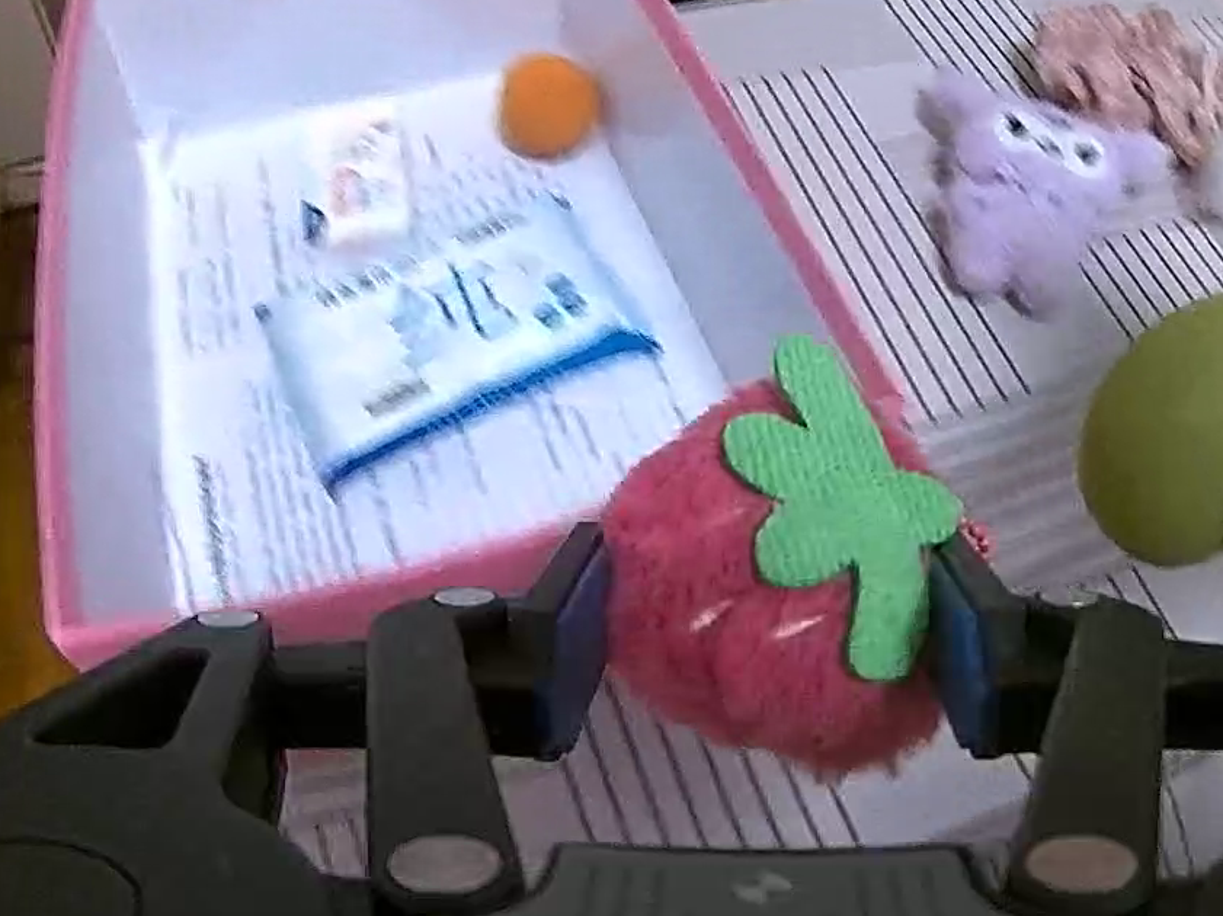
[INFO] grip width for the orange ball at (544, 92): 0.040 m
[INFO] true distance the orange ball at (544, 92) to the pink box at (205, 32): 0.144 m
